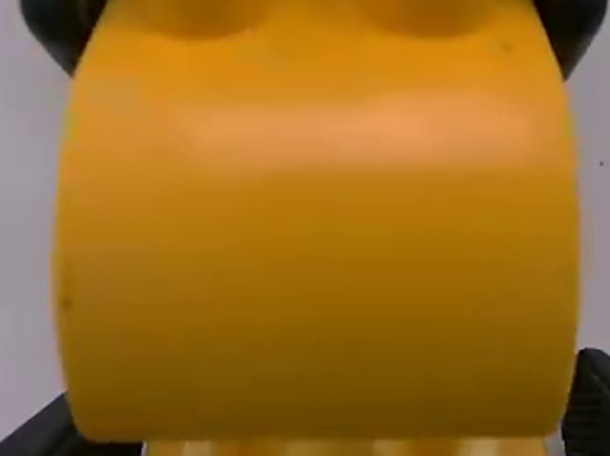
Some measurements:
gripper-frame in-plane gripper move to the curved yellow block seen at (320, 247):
2 mm to the left, 49 mm up
